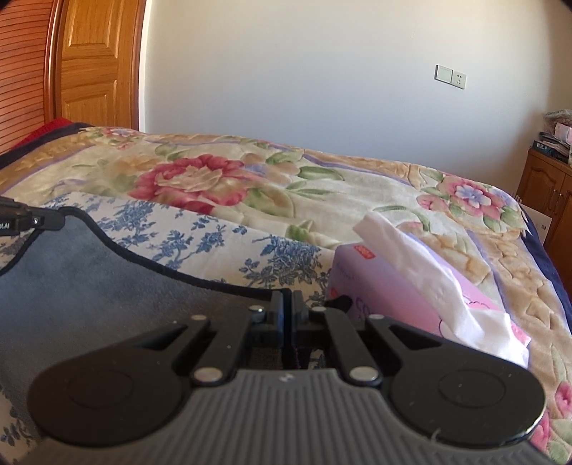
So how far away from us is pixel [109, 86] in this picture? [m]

Somewhere near 1.214 metres.

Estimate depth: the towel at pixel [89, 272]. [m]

It's roughly 0.202 metres from the lens.

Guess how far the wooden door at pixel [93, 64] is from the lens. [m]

That's 1.006 metres.

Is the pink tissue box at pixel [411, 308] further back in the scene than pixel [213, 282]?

no

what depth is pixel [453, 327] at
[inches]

That's 4.4 inches.

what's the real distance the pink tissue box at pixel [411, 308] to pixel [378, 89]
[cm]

approx 133.0 centimetres

